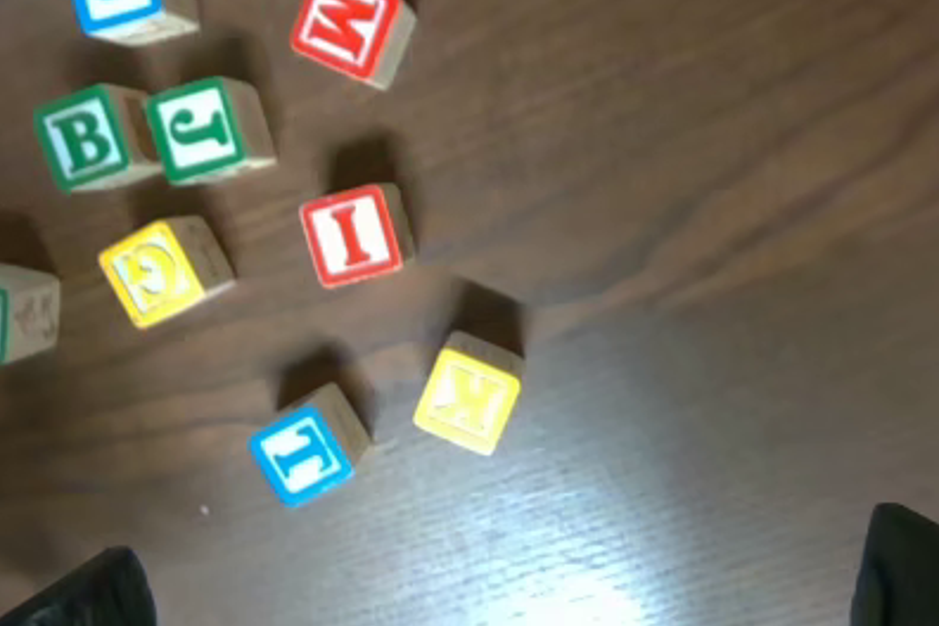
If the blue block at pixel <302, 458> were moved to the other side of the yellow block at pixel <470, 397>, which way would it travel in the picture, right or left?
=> right
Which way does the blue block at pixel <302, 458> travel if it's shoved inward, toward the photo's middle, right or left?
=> right
